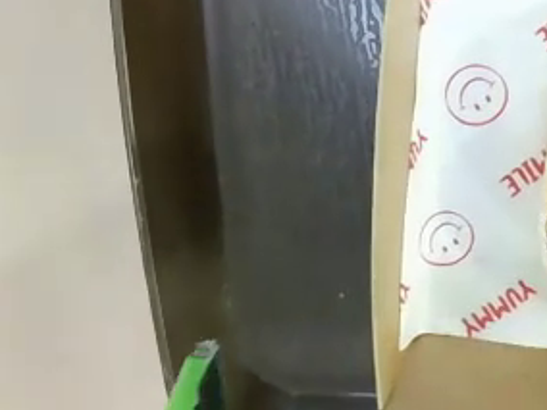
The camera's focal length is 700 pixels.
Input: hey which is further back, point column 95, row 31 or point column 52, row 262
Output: point column 52, row 262
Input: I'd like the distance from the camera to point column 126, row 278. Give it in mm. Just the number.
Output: 492
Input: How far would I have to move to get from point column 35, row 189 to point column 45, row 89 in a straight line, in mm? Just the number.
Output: 74
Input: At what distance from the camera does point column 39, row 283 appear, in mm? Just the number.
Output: 511
